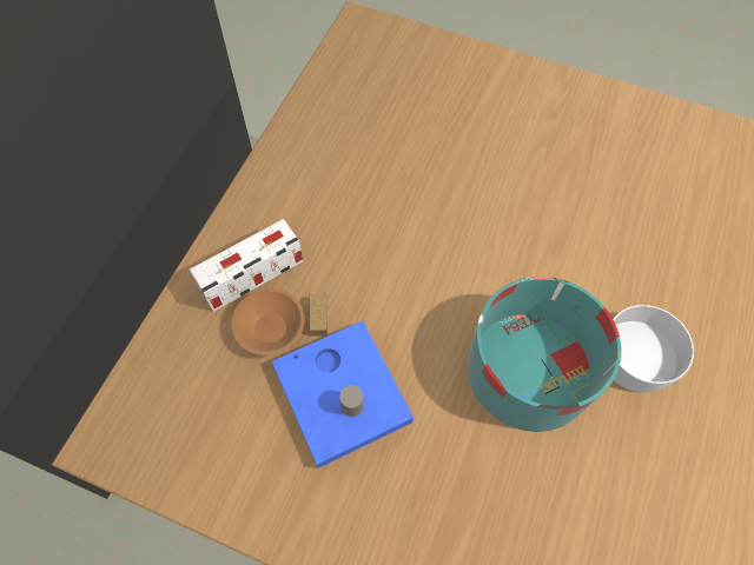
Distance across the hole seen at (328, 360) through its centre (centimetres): 3.2 centimetres
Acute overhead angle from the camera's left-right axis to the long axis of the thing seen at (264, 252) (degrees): 34 degrees
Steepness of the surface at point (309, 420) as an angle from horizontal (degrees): 0 degrees
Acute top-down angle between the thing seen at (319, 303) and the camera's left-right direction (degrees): 87 degrees
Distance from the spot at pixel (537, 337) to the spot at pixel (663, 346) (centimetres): 16.1 centimetres
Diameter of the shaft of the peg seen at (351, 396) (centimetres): 2.7 centimetres
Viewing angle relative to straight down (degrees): 28 degrees
